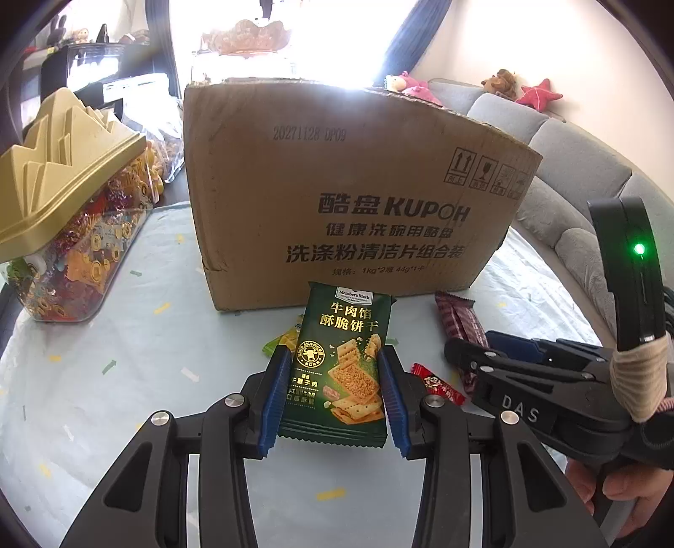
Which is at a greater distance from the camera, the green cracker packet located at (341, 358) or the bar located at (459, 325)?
the bar
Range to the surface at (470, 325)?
17.9 centimeters
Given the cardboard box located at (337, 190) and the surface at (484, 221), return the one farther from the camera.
the surface at (484, 221)
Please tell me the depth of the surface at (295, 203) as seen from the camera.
12.6 centimeters
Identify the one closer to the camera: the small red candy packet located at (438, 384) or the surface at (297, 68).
the small red candy packet located at (438, 384)
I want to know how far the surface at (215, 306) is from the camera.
17.1 centimeters
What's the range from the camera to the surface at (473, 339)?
16.9 centimeters
